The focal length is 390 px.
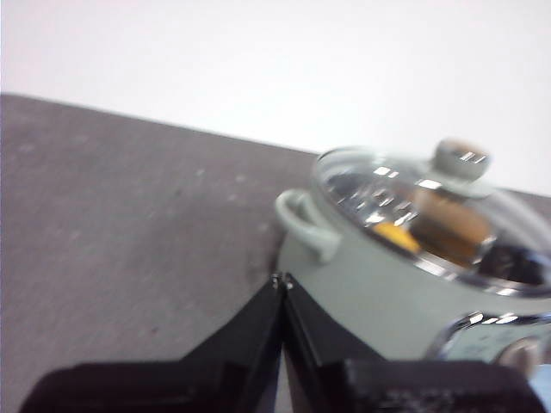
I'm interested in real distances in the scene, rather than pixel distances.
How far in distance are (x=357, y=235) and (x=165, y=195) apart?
333 millimetres

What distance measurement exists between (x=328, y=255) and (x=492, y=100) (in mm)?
746

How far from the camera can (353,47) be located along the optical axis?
30.21 inches

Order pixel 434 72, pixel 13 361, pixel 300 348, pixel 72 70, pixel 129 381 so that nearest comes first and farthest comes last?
pixel 129 381
pixel 300 348
pixel 13 361
pixel 72 70
pixel 434 72

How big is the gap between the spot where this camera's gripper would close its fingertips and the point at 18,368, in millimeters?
248

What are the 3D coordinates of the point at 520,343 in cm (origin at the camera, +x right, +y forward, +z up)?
(16.8, 27.7, -9.6)

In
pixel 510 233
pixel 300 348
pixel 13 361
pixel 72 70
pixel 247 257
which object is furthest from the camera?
pixel 72 70

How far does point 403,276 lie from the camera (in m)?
0.274

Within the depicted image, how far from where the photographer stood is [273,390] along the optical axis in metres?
0.111

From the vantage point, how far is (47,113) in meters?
0.689

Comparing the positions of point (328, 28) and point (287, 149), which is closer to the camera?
point (328, 28)

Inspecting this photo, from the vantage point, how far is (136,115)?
77.5 cm

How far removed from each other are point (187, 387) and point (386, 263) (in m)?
0.242

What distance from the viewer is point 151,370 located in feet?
0.183

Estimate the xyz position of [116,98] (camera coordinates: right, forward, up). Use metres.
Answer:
(-0.317, 0.753, 0.209)

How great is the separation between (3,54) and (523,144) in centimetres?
109.5

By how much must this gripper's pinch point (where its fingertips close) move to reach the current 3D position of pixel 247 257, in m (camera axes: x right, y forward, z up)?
(-0.041, 0.327, -0.033)

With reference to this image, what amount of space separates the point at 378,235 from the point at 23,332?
10.93 inches

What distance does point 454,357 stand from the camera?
0.895 feet

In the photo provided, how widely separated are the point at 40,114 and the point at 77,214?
0.337m

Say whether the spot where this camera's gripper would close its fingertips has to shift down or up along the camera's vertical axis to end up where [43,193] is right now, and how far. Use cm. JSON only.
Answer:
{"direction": "up", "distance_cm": 4.4}

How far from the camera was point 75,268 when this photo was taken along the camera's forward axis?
374mm

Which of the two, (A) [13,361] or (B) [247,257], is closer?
(A) [13,361]

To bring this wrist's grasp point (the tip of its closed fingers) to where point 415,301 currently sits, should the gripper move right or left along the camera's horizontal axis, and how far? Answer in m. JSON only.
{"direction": "right", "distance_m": 0.093}

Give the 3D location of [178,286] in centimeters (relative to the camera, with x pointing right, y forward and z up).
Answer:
(-10.3, 38.9, -7.9)

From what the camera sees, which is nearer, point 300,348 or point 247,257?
point 300,348

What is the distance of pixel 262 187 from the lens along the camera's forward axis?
25.34 inches
